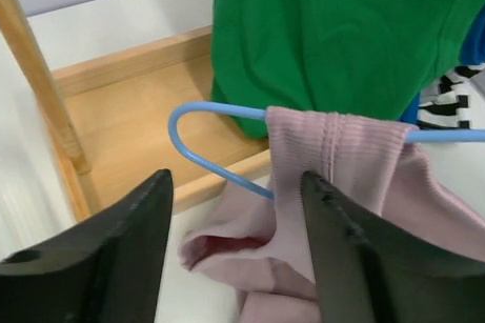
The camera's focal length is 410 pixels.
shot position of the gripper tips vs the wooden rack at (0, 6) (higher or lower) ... lower
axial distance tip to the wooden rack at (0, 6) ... 14.8cm
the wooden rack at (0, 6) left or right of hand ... left
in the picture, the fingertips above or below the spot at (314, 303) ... above
